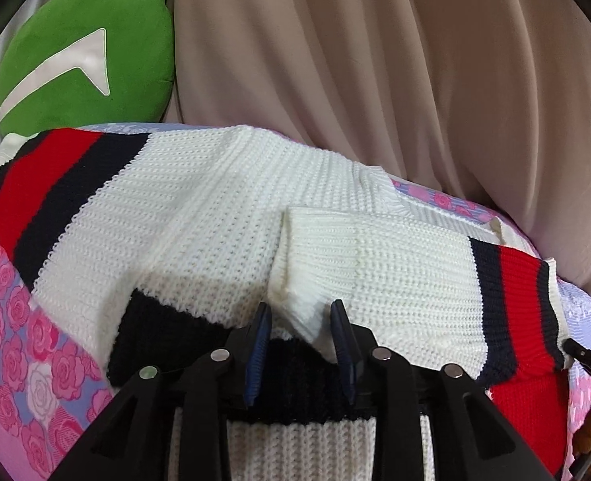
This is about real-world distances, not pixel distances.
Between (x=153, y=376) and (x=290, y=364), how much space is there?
56 mm

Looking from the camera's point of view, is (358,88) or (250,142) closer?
(250,142)

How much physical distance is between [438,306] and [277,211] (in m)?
0.106

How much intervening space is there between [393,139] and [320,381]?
26.7cm

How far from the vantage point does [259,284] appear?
111mm

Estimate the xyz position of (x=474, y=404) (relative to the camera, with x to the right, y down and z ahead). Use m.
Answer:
(0.053, 0.048, 0.045)

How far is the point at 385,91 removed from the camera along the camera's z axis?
8.39 inches

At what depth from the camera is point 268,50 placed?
196mm

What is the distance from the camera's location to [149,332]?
0.289 ft

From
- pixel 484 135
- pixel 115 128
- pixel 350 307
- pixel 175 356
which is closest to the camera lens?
pixel 175 356

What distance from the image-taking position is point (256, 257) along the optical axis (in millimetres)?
118

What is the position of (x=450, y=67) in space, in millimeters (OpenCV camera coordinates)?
(156, -178, 164)

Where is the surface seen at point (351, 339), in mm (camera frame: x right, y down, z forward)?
(20, 36, 82)

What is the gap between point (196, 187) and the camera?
5.22 inches

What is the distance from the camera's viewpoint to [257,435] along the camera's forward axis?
0.072 metres

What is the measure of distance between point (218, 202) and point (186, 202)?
0.019 meters

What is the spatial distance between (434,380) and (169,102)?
1.101 feet

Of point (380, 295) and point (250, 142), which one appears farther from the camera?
point (250, 142)

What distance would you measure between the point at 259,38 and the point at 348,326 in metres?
0.266

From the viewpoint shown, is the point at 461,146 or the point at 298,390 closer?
the point at 298,390

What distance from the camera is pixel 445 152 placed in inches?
9.73

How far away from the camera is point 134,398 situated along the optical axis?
49 mm

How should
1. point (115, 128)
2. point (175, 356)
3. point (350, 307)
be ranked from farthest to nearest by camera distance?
point (115, 128)
point (350, 307)
point (175, 356)
